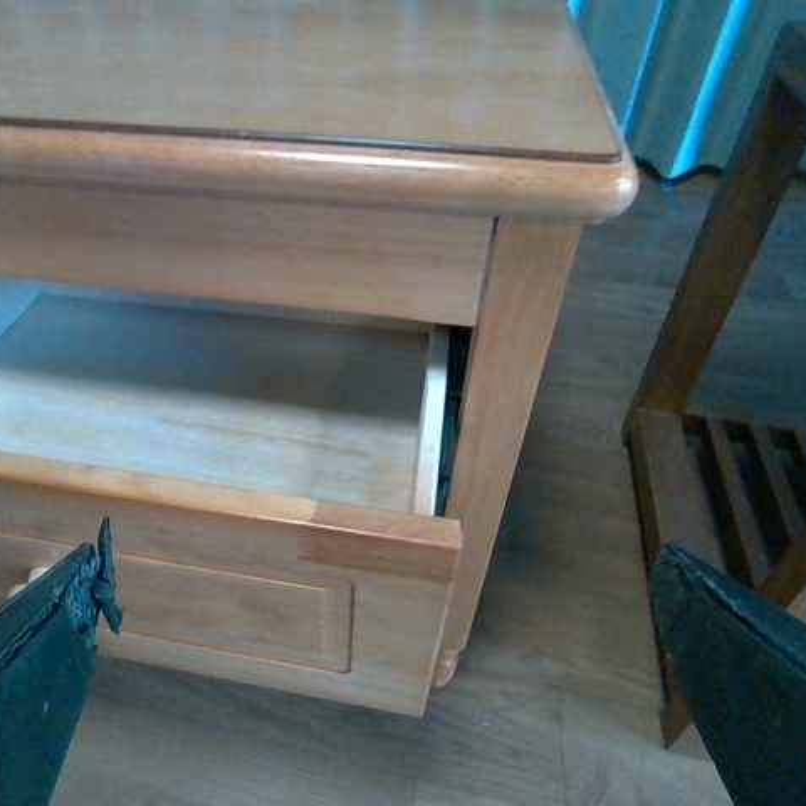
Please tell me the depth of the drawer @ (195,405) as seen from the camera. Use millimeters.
The camera is 463mm from the drawer @ (195,405).

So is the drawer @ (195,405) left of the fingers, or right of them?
It's left for the drawer @ (195,405).

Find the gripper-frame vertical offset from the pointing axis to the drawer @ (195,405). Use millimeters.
Move the gripper 159mm down.

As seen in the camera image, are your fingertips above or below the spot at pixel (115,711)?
In the camera image, the fingertips are above the spot at pixel (115,711).

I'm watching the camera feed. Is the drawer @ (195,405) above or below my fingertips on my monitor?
In the camera image, the drawer @ (195,405) is above the fingertips.

